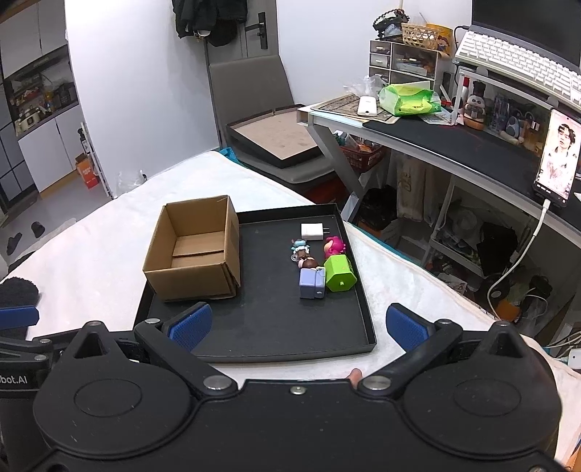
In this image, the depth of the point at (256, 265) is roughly 52.7 centimetres.
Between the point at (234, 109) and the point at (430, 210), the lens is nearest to the point at (430, 210).
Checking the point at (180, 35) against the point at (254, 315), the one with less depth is the point at (254, 315).
